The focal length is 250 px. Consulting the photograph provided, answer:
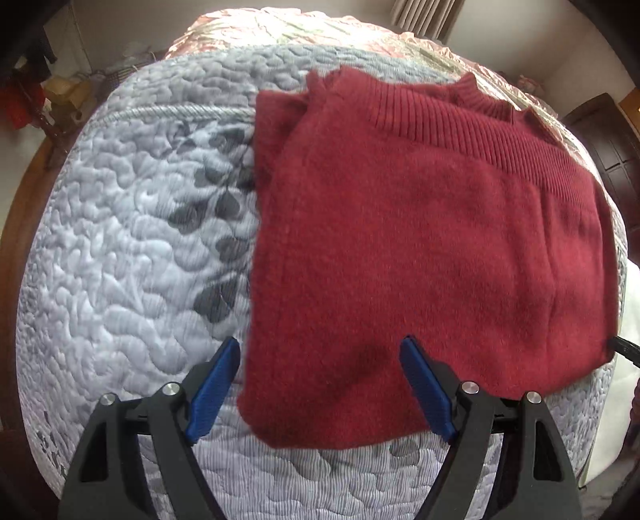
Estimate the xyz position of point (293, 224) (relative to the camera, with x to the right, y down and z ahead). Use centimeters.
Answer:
(-1.4, -2.6, 12.9)

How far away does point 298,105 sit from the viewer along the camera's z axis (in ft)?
0.507

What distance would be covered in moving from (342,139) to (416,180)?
0.197 ft

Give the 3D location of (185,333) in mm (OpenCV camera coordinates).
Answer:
(-80, 36, 128)

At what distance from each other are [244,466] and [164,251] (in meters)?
0.147

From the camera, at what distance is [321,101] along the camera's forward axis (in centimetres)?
15.3

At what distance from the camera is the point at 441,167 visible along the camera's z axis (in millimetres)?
158

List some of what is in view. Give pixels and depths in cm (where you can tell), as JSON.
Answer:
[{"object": "dark red knit sweater", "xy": [419, 239], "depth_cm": 14.9}, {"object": "pink floral bedspread", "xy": [279, 27]}, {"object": "grey quilted bed cover", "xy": [140, 239], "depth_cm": 13.3}]

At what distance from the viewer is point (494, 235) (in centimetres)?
15.4

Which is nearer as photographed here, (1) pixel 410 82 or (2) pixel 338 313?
(2) pixel 338 313

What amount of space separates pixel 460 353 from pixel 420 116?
0.188m

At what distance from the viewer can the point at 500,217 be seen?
0.156m

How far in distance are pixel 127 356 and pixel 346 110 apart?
0.228 metres

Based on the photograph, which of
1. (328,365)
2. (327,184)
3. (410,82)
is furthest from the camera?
(410,82)

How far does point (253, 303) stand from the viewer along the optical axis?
121mm

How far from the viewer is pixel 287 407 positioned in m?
0.109

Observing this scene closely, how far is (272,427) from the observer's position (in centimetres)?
10.8

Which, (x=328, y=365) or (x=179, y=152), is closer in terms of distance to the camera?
(x=328, y=365)
